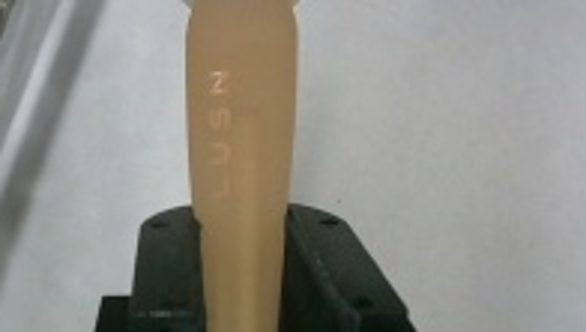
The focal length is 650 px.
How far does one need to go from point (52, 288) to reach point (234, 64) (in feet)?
0.313

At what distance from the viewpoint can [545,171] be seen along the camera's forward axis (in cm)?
19.2

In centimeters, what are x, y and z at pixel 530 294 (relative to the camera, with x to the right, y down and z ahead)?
(6.1, 3.4, 17.9)

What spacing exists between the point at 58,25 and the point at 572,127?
0.481ft

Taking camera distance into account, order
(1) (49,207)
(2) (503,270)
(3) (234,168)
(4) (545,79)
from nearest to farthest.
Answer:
(3) (234,168), (1) (49,207), (2) (503,270), (4) (545,79)

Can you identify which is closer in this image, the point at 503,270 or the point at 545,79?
the point at 503,270

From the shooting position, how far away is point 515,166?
19.1cm

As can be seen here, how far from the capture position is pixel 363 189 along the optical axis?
0.585 feet

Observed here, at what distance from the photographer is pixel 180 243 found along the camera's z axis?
0.086 meters

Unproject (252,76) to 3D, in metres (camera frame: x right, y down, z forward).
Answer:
(-0.005, -0.011, 0.083)

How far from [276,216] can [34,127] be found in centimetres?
10.2

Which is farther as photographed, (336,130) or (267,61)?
(336,130)

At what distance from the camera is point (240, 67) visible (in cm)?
8.3

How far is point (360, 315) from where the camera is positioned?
0.073m

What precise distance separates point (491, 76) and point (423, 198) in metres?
0.044

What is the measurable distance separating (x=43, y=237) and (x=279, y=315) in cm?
8.7

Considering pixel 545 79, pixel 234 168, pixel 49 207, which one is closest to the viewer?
pixel 234 168

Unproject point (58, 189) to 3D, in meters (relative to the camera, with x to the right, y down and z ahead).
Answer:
(-0.060, 0.006, 0.159)

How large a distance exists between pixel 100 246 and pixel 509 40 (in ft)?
0.432

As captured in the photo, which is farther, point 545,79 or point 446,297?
point 545,79

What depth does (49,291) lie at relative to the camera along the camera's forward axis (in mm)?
151

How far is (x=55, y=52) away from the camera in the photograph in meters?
0.171

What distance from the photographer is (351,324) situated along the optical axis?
0.073 m
